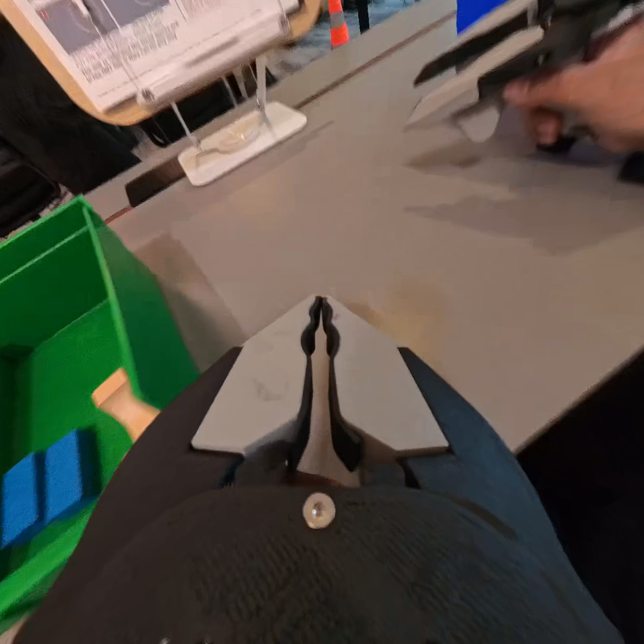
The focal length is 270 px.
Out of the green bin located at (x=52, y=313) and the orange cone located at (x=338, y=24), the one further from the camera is the orange cone.
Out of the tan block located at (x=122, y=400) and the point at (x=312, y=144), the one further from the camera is the point at (x=312, y=144).
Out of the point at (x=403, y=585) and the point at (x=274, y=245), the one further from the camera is the point at (x=274, y=245).
